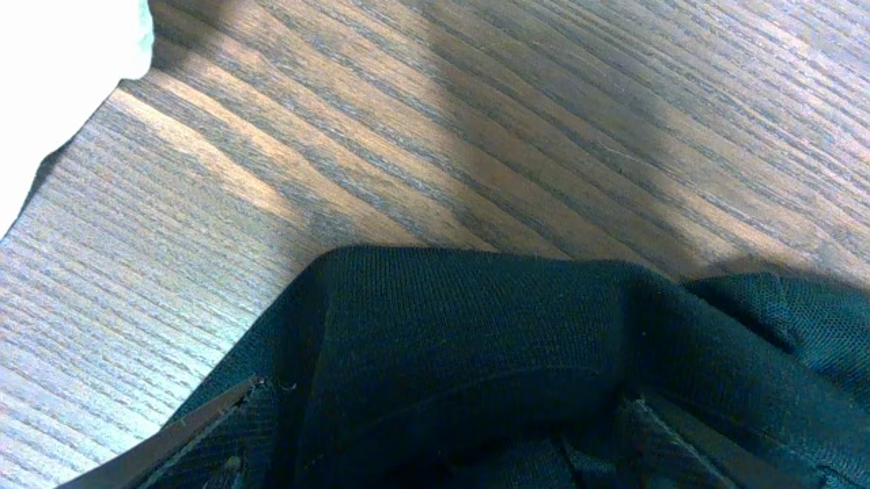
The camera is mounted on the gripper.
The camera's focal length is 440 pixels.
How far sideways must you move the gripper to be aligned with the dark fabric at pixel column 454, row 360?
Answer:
right 0.5 cm
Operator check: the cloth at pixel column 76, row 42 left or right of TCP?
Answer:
left
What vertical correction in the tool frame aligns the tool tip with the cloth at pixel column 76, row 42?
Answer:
up 6.9 cm
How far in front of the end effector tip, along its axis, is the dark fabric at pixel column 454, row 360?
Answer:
1.4 cm
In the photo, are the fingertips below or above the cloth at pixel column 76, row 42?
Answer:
below
